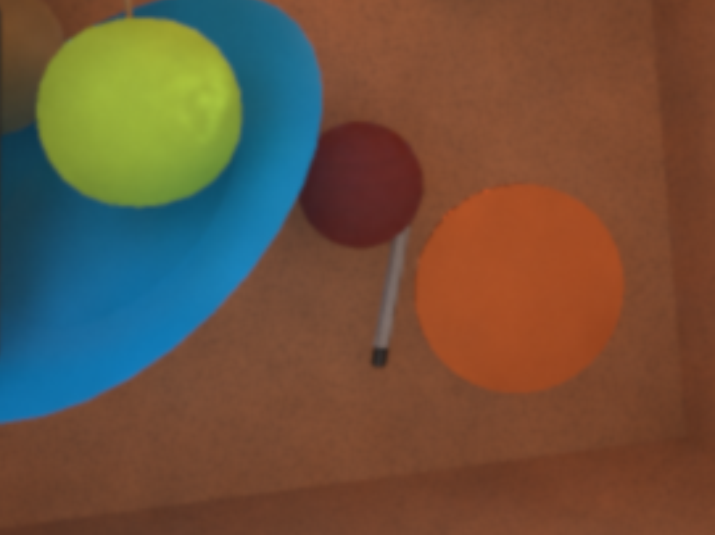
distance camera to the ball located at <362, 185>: 21.1 inches
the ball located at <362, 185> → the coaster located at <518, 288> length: 4.3 inches
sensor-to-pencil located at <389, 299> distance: 23.5 inches
